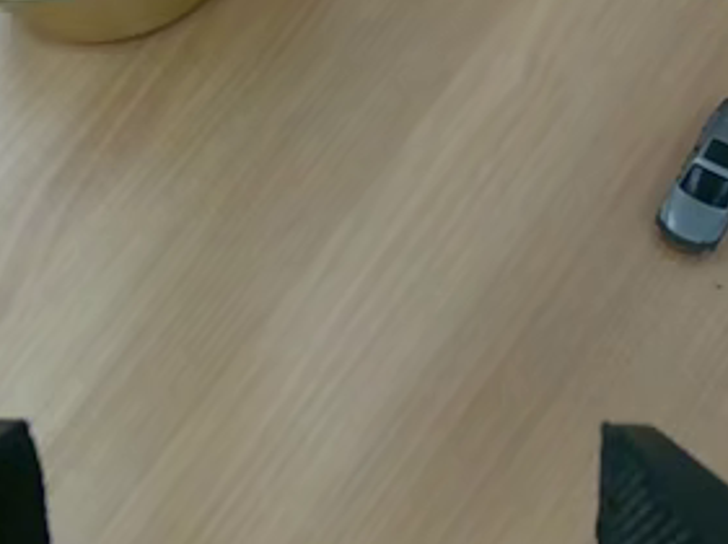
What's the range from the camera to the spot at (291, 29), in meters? around 0.450 metres
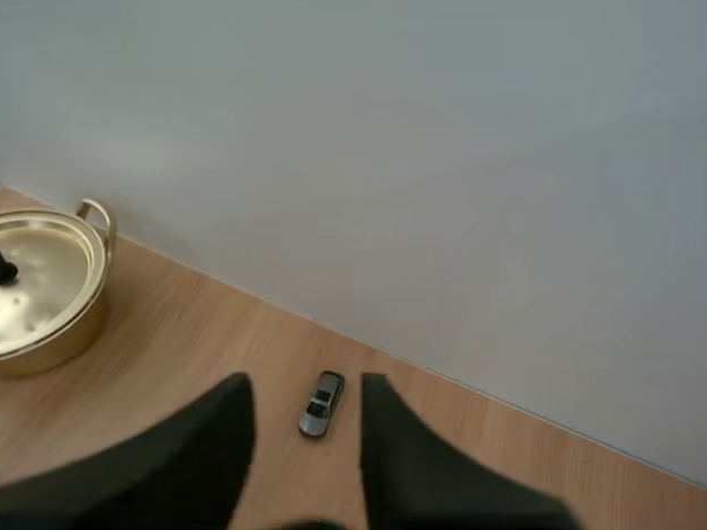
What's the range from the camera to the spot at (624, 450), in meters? around 0.420 metres
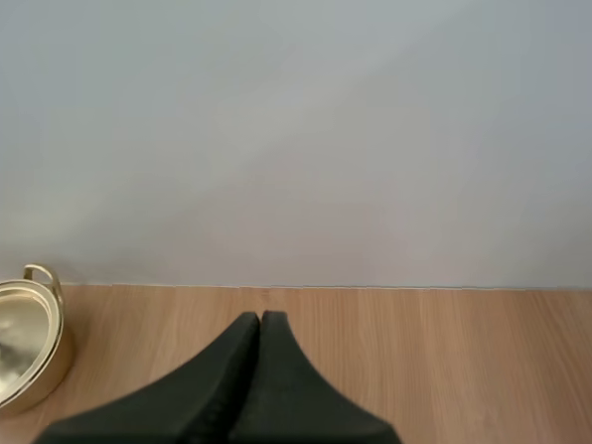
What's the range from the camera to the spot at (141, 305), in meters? around 0.571 metres
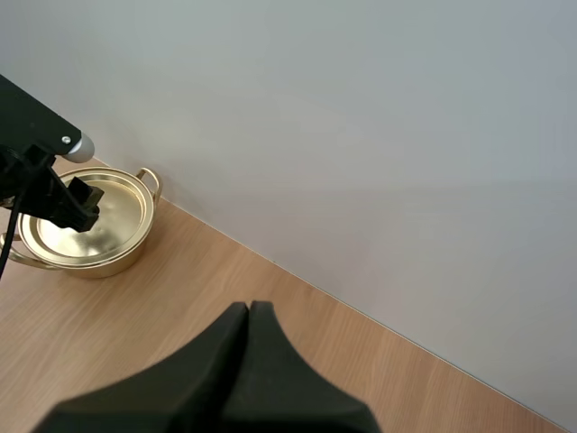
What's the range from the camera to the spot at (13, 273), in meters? around 0.498 metres
